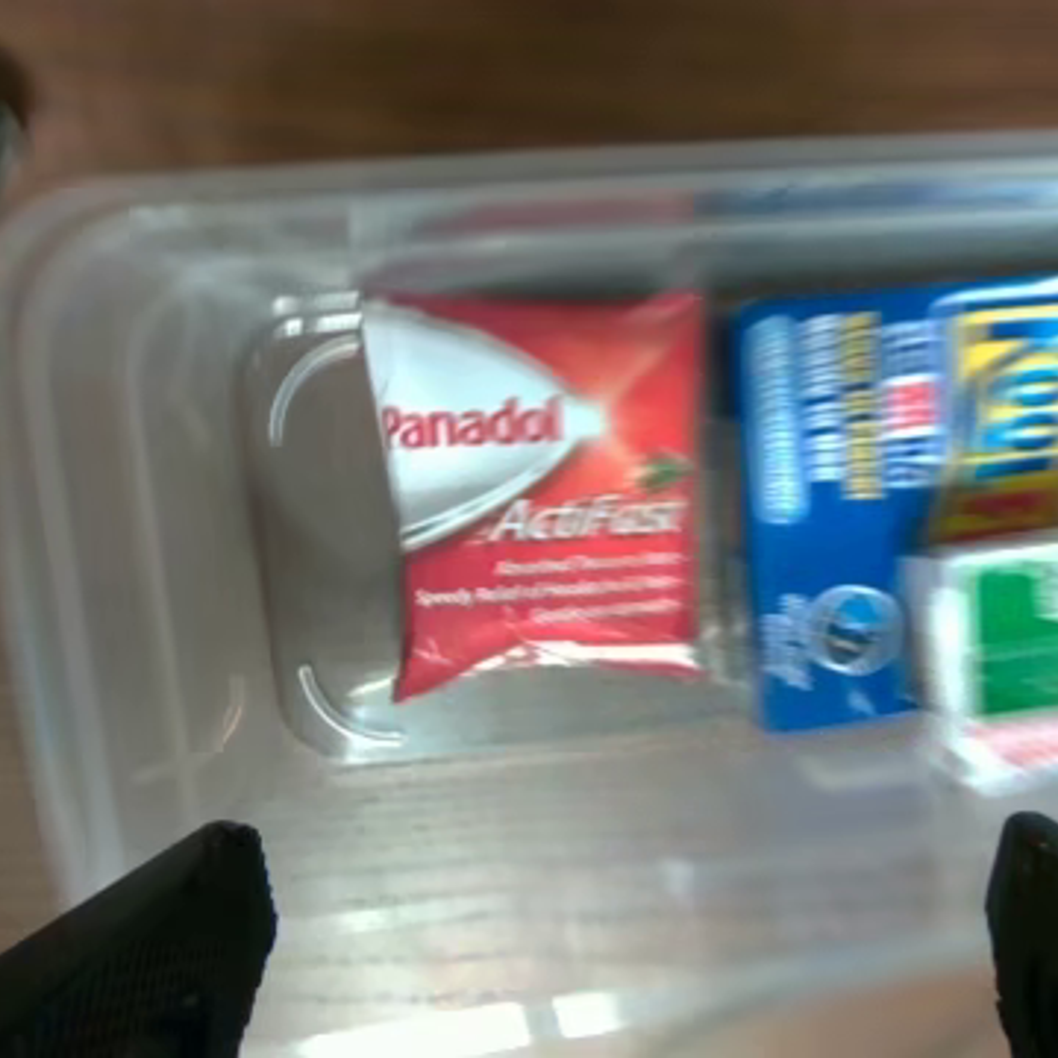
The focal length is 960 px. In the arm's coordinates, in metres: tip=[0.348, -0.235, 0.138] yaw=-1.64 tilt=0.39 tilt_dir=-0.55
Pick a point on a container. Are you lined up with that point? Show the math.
Container: at (642, 871)
Where the gripper would land: (505, 636)
Offset right in the picture ≈ 0.040 m
Offset up in the picture ≈ -0.076 m
Picture right, in the arm's axes = (cos(yaw), sin(yaw)) = (cos(-1.64), sin(-1.64)) = (-0.069, -0.998)
Picture up, in the arm's axes = (-sin(yaw), cos(yaw)) = (0.998, -0.069)
Move = offset right × picture right + offset up × picture up = 0.040 × (-0.069, -0.998) + (-0.076) × (0.998, -0.069) = (-0.079, -0.035) m
New position = tip + move = (0.348, -0.235) + (-0.079, -0.035) = (0.269, -0.270) m
Length of the move = √((-0.079)² + (-0.035)²) = 0.086 m
Lined up (within 0.02 m)? 0.086 ≥ 0.02, so no
